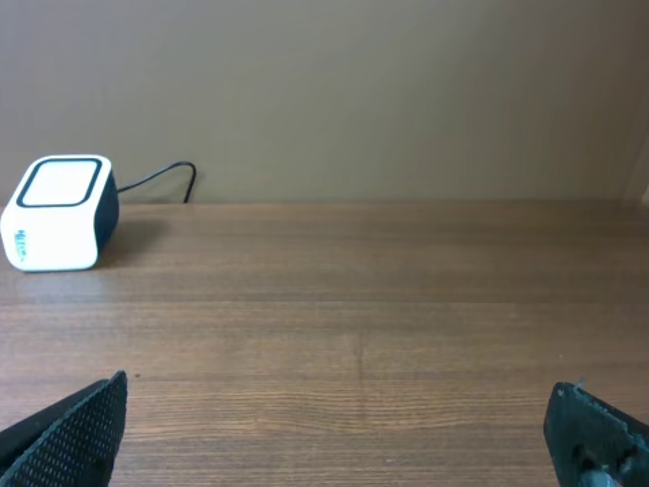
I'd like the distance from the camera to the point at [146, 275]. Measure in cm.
About 45.8 centimetres from the camera.

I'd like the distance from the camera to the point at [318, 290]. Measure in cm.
About 43.9 centimetres from the camera.

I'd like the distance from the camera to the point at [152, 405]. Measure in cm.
About 31.2 centimetres from the camera.

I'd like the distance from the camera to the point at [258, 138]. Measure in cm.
About 59.2 centimetres from the camera.

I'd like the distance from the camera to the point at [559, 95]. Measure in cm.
About 59.1 centimetres from the camera.

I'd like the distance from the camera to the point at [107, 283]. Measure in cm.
About 44.5 centimetres from the camera.

